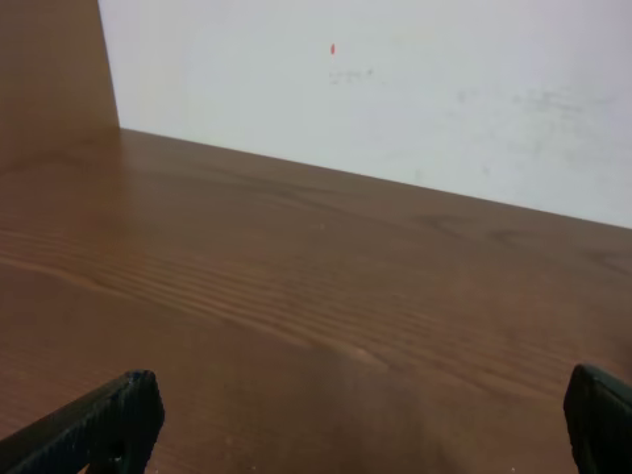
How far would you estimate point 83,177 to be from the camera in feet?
1.88

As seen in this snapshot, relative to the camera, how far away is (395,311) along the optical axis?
1.235 feet

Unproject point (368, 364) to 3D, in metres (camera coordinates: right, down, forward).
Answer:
(0.040, 0.097, 0.324)

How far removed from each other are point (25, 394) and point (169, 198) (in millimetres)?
285

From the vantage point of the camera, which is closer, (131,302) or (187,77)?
(131,302)

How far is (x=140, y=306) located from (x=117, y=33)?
475 millimetres

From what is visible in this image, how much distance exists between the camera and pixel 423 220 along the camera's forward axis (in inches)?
20.71

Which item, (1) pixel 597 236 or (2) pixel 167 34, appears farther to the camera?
(2) pixel 167 34

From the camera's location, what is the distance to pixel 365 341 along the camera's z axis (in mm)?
343

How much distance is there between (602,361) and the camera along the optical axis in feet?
1.09

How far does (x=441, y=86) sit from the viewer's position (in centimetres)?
52.8

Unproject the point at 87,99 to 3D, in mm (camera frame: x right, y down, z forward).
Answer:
(-342, -207, 671)

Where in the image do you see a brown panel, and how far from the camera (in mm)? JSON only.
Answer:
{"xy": [8, 79], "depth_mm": 562}

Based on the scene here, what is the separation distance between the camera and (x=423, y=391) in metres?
0.30

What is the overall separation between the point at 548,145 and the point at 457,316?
0.956 feet

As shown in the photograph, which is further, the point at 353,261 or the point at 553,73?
the point at 553,73

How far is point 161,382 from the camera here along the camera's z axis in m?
0.30

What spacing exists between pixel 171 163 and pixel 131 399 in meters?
0.58
